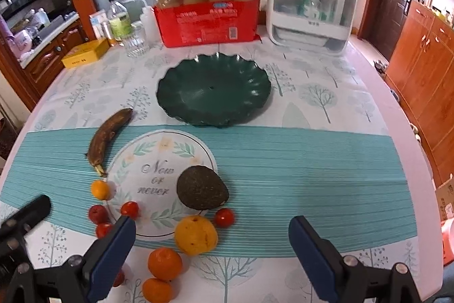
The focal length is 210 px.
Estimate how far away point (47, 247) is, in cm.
26.5
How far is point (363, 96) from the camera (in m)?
0.397
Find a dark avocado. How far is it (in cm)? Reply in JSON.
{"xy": [202, 187], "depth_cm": 26.6}
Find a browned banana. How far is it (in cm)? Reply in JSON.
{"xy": [109, 135], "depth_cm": 36.1}
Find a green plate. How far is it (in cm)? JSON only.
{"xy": [245, 86], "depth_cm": 41.5}
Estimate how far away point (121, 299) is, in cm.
22.7
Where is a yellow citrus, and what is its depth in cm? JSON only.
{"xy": [196, 235], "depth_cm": 22.9}
